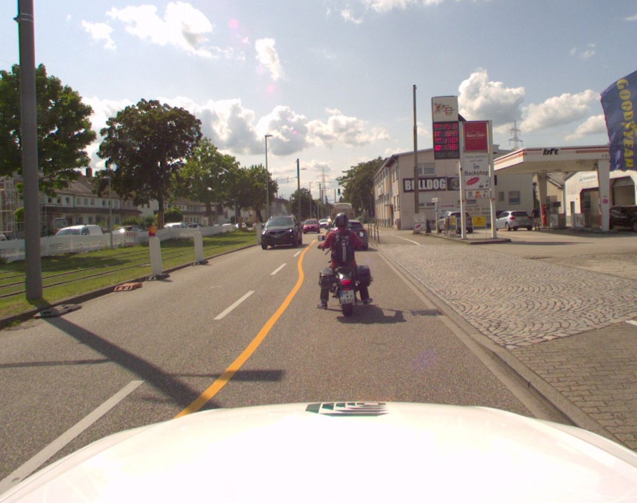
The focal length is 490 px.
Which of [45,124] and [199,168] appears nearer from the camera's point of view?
[45,124]

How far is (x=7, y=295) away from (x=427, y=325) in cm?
1005

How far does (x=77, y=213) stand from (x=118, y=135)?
2547 centimetres

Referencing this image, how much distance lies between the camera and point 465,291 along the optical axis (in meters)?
9.31

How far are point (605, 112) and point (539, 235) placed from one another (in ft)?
39.0

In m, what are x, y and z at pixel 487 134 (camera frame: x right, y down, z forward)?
(8.70, -5.95, 24.47)

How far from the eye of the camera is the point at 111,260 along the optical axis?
22968 mm

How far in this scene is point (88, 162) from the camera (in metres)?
28.5

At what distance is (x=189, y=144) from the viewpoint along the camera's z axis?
4249 cm

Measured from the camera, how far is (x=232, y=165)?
197 feet

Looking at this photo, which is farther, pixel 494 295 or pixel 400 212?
pixel 400 212

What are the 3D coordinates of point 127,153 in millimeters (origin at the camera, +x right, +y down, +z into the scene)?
(-15114, -7756, 39041)

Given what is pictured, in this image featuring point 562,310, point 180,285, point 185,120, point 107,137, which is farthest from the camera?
point 185,120

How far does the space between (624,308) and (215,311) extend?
249 inches

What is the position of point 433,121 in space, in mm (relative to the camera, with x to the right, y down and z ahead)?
(5915, -6595, 24500)

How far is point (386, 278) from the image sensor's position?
12.3m

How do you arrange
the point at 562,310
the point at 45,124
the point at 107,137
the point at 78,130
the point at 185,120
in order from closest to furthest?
1. the point at 562,310
2. the point at 45,124
3. the point at 78,130
4. the point at 107,137
5. the point at 185,120

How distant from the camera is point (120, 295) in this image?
1148cm

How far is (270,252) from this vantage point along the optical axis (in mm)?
22769

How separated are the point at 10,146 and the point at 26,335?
62.7 ft

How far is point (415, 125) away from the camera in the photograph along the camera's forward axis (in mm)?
35565

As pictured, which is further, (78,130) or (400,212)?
(400,212)

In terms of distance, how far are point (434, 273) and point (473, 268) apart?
124cm
